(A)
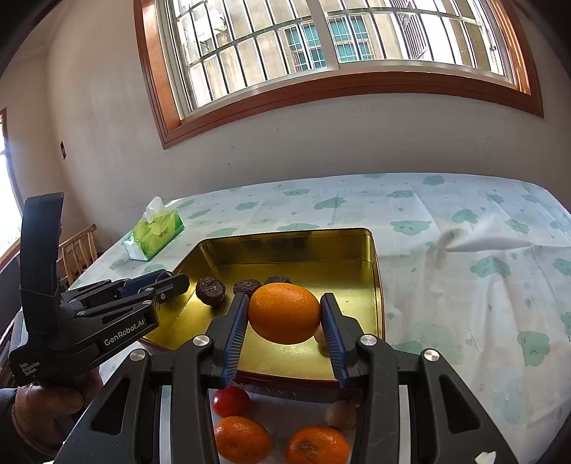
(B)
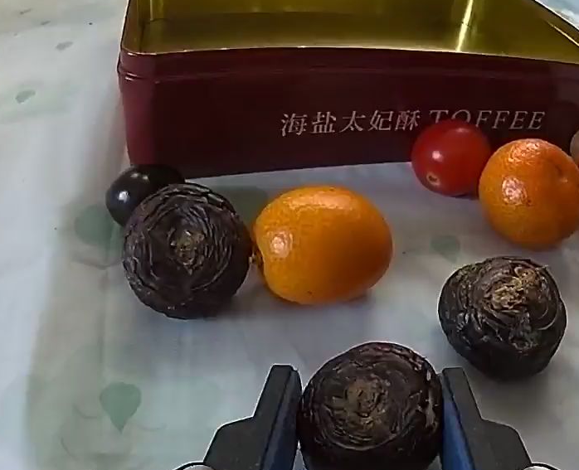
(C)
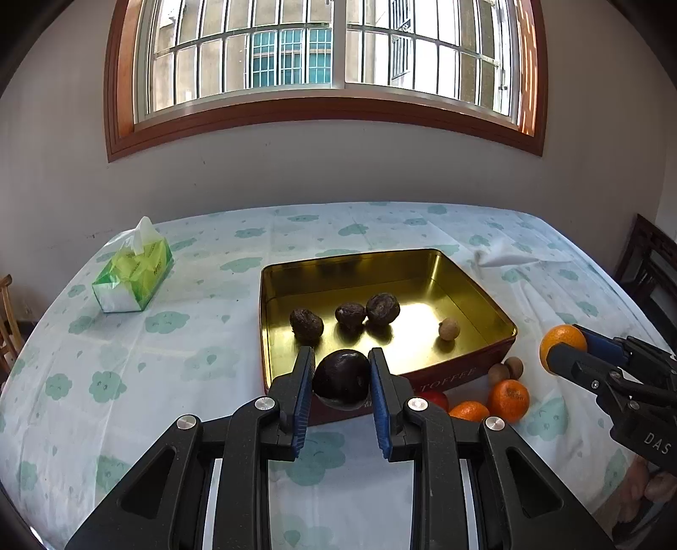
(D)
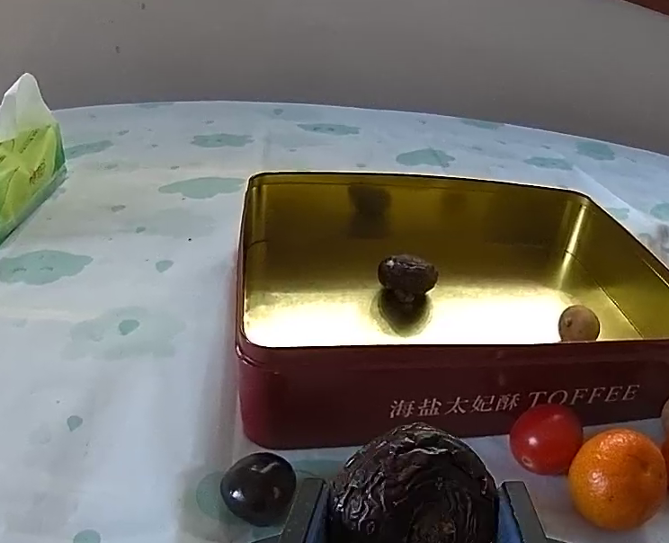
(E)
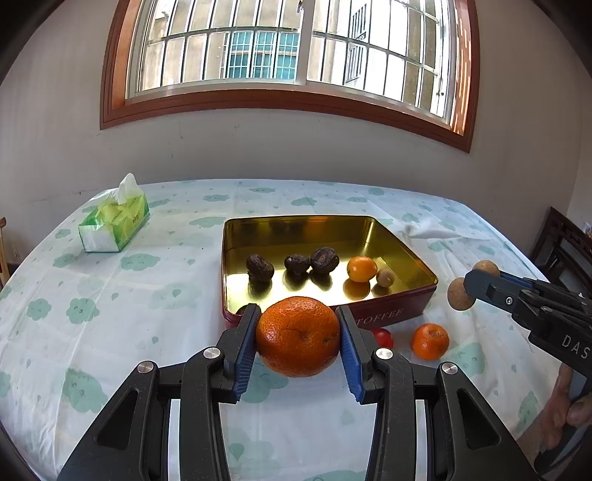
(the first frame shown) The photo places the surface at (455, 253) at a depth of 23 centimeters.
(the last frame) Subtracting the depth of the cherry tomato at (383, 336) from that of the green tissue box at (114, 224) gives 8 centimeters.
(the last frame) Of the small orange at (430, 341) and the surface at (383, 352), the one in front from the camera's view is the surface at (383, 352).
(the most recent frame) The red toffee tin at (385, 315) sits 22 centimeters from the camera.
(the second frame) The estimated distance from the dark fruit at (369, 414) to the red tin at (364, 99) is 12 centimeters.
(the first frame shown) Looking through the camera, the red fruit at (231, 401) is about 13 centimeters away.
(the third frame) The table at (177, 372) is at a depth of 22 centimeters.
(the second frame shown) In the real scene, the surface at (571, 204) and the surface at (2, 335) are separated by 19 centimeters, point to point.
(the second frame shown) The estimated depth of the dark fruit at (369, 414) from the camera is 10 centimeters.
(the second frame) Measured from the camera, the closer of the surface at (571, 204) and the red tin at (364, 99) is the surface at (571, 204).
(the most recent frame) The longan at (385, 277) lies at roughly 27 centimeters from the camera.
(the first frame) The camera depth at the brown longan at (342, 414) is 11 centimeters.
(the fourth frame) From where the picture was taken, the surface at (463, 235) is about 38 centimeters away.
